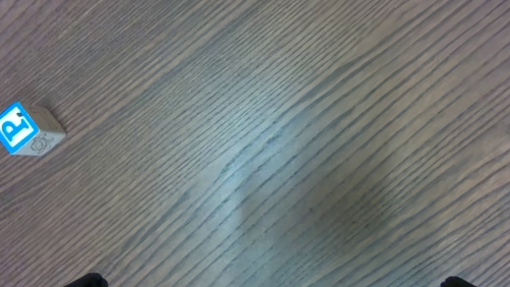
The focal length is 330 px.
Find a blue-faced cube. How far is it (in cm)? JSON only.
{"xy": [26, 128], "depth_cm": 24.9}
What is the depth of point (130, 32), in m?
0.27
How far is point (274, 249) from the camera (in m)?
0.27
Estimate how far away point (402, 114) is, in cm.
26.2
